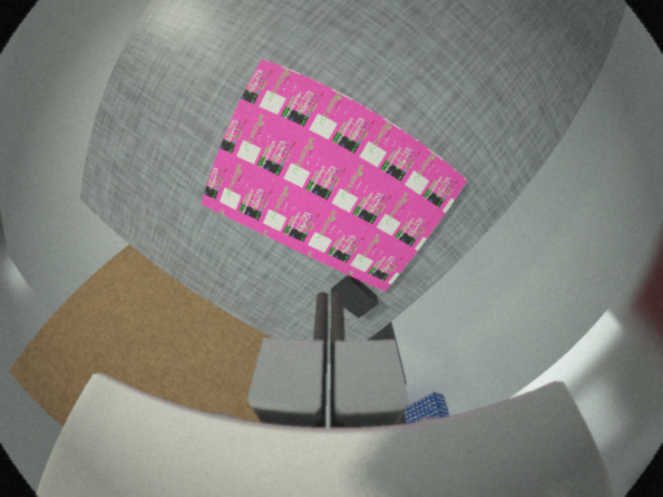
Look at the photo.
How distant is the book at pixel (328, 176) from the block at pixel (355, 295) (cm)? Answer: around 14.6 cm
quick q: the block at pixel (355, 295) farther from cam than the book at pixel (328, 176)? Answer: yes
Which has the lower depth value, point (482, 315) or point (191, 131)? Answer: point (191, 131)
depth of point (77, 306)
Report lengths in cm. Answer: around 30.3 cm
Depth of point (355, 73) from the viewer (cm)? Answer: around 18.7 cm
